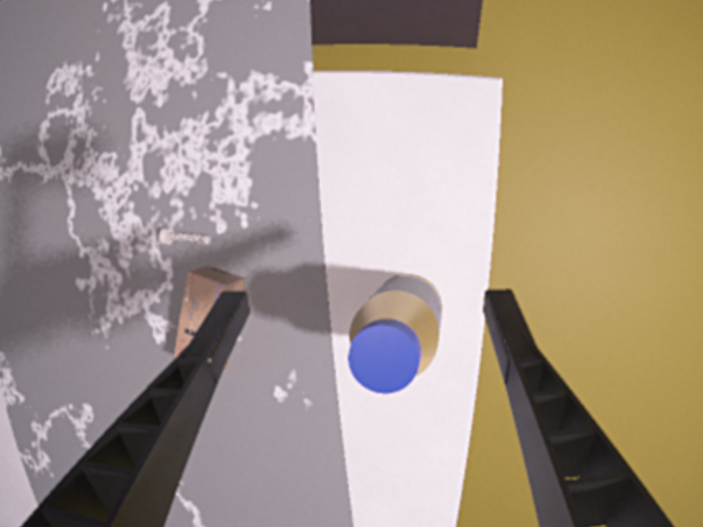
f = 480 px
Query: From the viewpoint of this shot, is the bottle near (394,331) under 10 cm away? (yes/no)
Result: No
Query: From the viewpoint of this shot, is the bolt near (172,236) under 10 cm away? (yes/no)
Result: No
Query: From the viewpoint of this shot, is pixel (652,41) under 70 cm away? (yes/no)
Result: No
